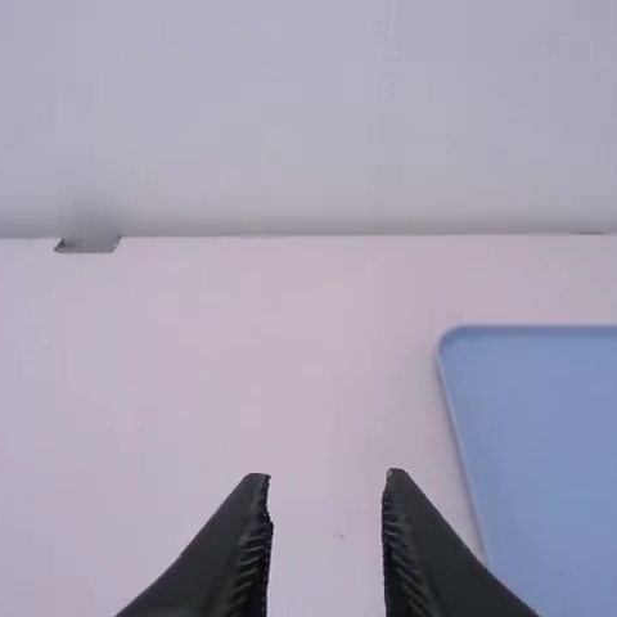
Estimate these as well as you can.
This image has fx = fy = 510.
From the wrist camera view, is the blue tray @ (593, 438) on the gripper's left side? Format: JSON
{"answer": false}

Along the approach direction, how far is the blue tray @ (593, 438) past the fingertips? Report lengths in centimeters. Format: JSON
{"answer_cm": 21.4}

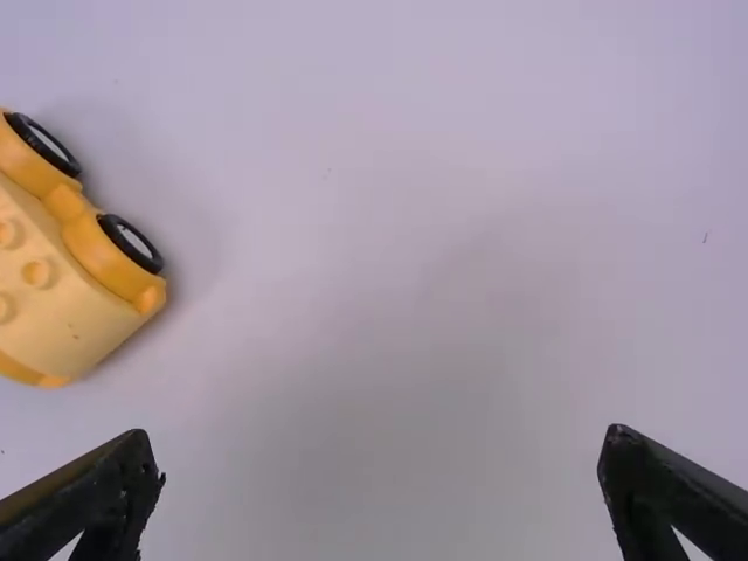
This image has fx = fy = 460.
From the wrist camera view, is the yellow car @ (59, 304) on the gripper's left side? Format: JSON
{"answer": true}

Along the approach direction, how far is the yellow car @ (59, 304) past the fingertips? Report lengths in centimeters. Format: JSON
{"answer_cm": 5.1}

